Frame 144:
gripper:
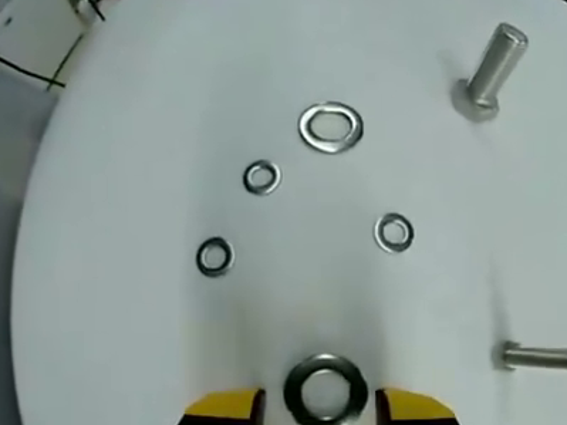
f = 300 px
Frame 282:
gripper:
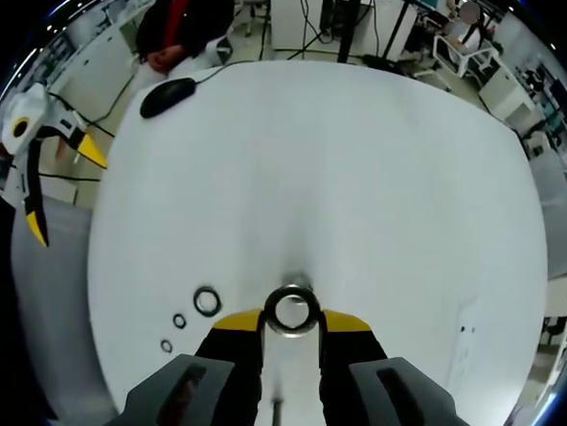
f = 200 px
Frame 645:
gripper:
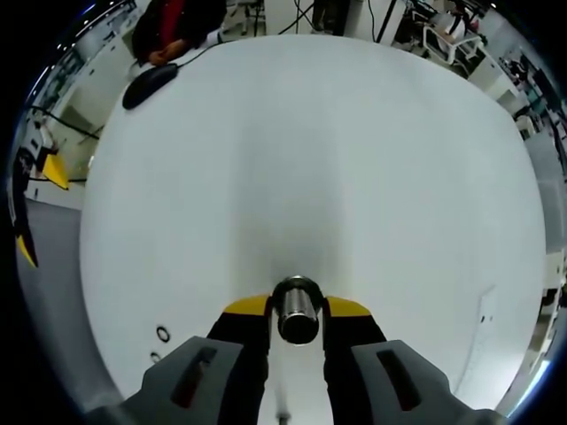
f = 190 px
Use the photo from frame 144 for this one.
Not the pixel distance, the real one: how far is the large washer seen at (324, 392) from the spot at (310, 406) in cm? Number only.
0.9
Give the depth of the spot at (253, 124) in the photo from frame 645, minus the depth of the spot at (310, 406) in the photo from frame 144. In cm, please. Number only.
5.8
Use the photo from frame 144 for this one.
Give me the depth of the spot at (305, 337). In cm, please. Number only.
12.0
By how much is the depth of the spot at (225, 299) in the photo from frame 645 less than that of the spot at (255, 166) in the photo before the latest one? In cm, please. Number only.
10.2
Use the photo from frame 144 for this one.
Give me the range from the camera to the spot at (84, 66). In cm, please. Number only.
23.1
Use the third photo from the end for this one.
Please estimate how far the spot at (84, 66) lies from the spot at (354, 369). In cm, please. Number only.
34.2
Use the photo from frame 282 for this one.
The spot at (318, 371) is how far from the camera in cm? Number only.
17.1
